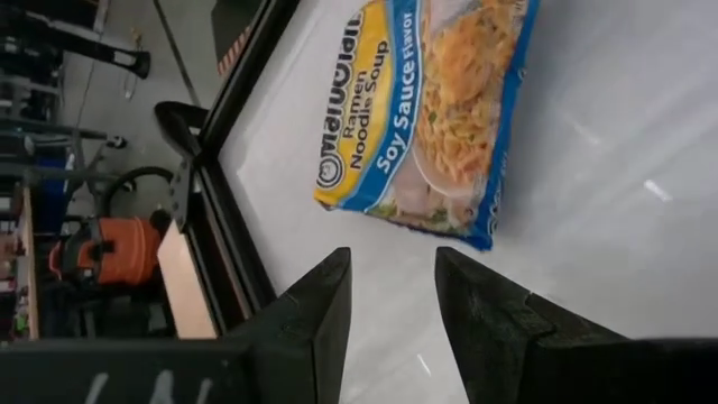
Looking at this photo, what's the depth of point (463, 120) in mm?
Roughly 155 millimetres from the viewpoint.
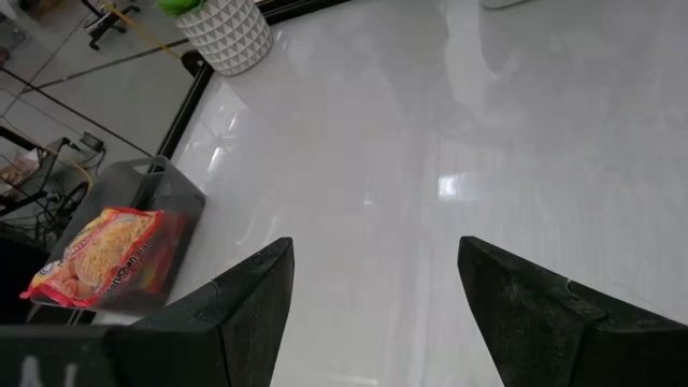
Looking at this photo, what's the depth of point (544, 318) in mm?
Roughly 67 millimetres from the viewpoint.
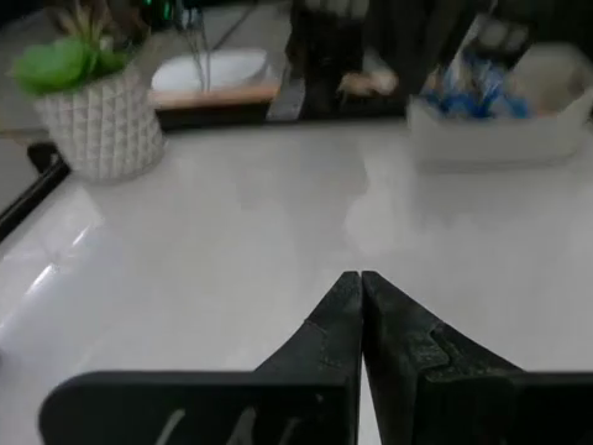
Looking at this photo, what's the depth of point (61, 104) in mm?
Roughly 490 millimetres from the viewpoint.
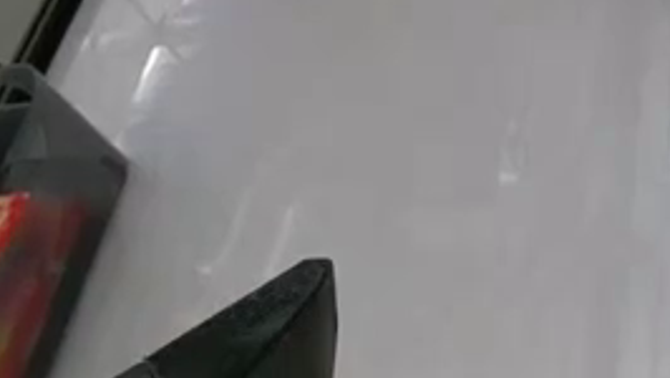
Looking at this photo, what's the depth of point (666, 172) in mm?
Roughly 331 millimetres from the viewpoint.
